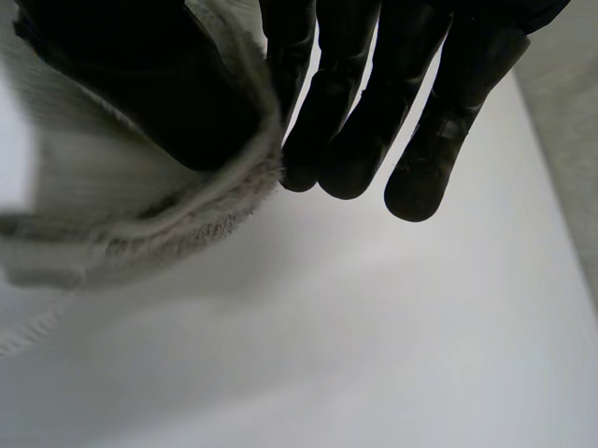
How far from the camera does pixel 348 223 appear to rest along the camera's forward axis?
1.000 feet

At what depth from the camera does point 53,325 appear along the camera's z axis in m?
0.175

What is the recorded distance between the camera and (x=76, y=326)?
0.590 feet

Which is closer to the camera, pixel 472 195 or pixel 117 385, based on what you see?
pixel 117 385

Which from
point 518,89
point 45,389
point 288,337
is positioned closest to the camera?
point 45,389

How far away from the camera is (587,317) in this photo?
0.540m

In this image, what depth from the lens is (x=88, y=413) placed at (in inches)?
6.72

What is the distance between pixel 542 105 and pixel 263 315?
635 millimetres

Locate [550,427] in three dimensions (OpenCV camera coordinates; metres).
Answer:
(0.273, 0.222, 0.390)

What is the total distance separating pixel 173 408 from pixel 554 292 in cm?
51.7

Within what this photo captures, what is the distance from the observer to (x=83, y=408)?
6.71 inches

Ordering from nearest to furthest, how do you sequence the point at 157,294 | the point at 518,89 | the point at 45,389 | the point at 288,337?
1. the point at 45,389
2. the point at 157,294
3. the point at 288,337
4. the point at 518,89

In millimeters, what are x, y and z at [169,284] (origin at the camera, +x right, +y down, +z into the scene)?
(-72, 36, 210)

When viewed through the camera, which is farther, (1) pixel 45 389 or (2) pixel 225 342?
(2) pixel 225 342

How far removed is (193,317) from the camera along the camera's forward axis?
0.698 feet

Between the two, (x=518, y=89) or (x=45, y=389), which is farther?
(x=518, y=89)

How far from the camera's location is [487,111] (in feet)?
1.763

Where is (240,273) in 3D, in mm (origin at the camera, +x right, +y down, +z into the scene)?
(-35, 34, 238)

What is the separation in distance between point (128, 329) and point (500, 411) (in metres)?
0.344

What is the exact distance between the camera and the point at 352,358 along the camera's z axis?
266 millimetres

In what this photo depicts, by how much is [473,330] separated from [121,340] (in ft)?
1.045

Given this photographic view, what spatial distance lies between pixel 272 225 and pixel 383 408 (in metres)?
0.158

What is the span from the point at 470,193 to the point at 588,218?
0.285 m
